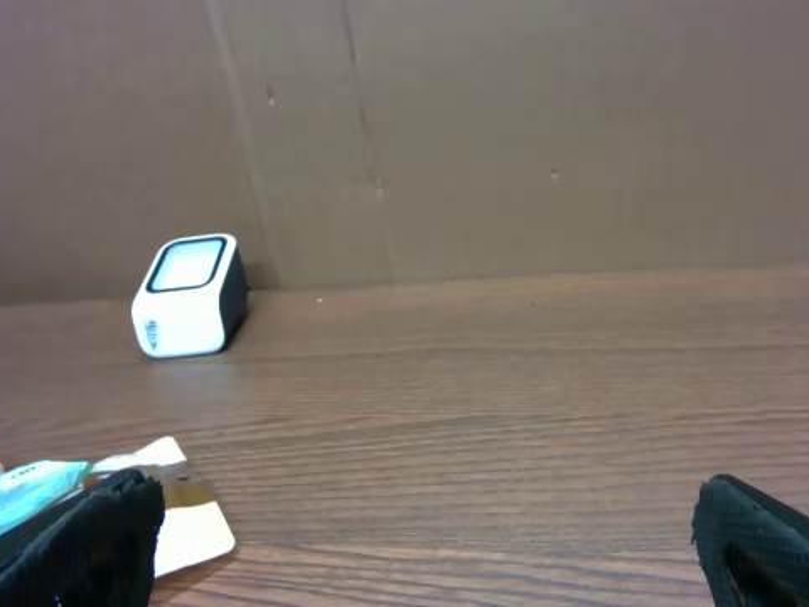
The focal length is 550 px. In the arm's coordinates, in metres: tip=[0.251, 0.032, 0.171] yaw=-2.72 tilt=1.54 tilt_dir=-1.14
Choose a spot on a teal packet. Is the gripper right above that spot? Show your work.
Teal packet: at (2, 503)
Where the gripper would land: below the picture
Offset right in the picture ≈ -0.270 m
Offset up in the picture ≈ 0.155 m
Picture right, in the arm's axes = (cos(yaw), sin(yaw)) = (cos(-2.72), sin(-2.72)) = (-0.912, -0.409)
Picture up, in the arm's axes = (-sin(yaw), cos(yaw)) = (0.409, -0.912)
Move = offset right × picture right + offset up × picture up = -0.270 × (-0.912, -0.409) + 0.155 × (0.409, -0.912) = (0.310, -0.031) m
New position = tip + move = (0.251, 0.032) + (0.310, -0.031) = (0.561, 0.001) m
Distance to move = √(0.310² + (-0.031)²) = 0.312 m
Lined up (within 0.02 m)? 0.312 ≥ 0.02, so no
